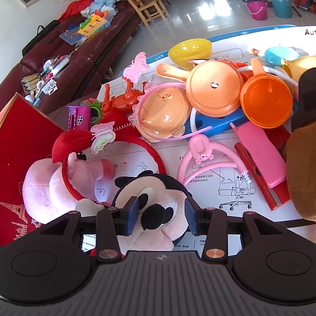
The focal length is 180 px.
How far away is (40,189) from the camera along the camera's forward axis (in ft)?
0.861

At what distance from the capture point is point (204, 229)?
90mm

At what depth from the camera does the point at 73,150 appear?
0.281 meters

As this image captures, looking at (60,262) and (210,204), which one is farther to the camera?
(210,204)

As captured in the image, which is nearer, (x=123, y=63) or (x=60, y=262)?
(x=60, y=262)

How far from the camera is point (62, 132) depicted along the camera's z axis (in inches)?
17.89

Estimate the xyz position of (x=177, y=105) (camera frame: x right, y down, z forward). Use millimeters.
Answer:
(29, -83, 274)

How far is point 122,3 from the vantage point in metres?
1.813

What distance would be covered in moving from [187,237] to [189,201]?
0.130m

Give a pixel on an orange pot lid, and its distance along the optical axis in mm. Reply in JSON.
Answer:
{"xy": [215, 87], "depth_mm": 231}

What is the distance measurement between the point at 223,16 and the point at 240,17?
0.687 feet

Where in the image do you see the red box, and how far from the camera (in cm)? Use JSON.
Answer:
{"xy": [6, 155], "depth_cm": 29.4}

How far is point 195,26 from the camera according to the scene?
4.891 ft

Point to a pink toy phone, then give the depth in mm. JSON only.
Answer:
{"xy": [264, 155], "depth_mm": 193}

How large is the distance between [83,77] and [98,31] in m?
0.796

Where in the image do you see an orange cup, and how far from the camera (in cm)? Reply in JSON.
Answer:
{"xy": [267, 102], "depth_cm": 18.3}

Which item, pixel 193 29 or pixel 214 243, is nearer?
pixel 214 243

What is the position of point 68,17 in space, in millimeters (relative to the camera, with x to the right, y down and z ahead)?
(-1296, -2000, 1756)

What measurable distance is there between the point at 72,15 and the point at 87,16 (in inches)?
9.04

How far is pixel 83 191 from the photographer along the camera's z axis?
0.826ft

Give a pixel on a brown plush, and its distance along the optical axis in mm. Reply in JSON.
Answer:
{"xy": [315, 170], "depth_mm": 115}

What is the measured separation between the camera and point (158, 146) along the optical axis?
309 mm
